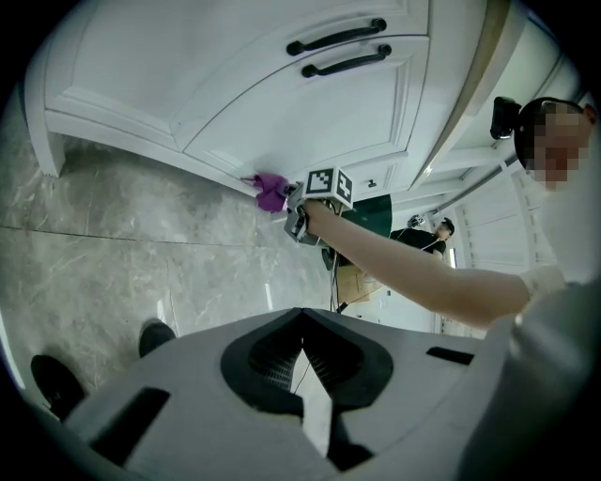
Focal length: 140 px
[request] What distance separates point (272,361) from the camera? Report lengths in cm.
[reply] 7
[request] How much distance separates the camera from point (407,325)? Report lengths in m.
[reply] 3.33
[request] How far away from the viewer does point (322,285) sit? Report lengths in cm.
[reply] 140
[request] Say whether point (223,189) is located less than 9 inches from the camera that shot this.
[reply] Nope.
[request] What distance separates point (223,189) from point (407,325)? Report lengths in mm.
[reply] 5359
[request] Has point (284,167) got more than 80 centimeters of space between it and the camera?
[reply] Nope.
